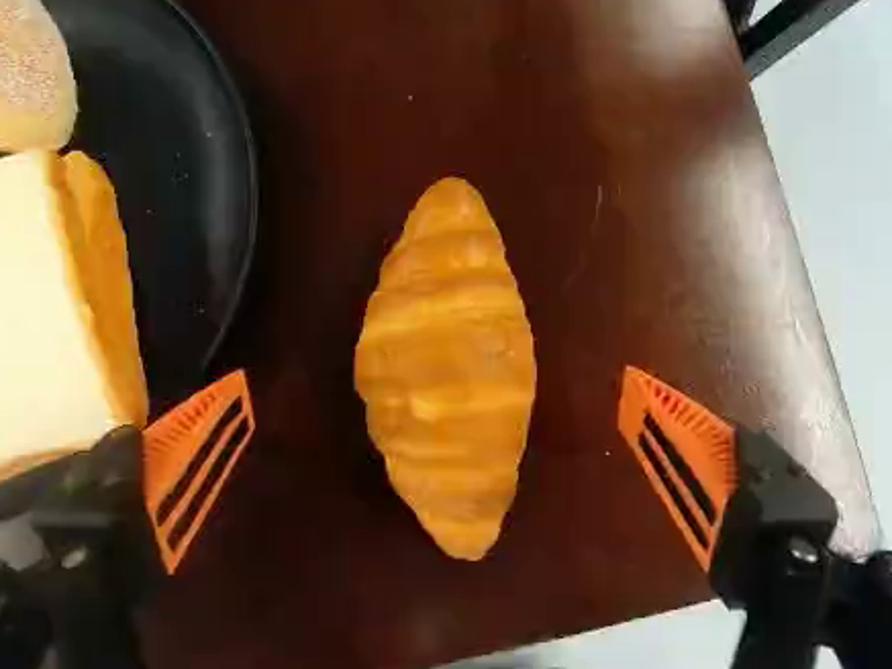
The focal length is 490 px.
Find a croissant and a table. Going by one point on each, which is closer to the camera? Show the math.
Croissant: pixel (446, 368), depth ~ 16.6 cm
Table: pixel (378, 3), depth ~ 23.3 cm
Depths: 16.6 < 23.3
Closer to the camera: croissant
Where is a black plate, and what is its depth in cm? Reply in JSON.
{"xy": [184, 158], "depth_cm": 21.4}
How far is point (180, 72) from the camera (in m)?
0.216
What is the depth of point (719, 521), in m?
0.120
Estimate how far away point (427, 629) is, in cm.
19.6
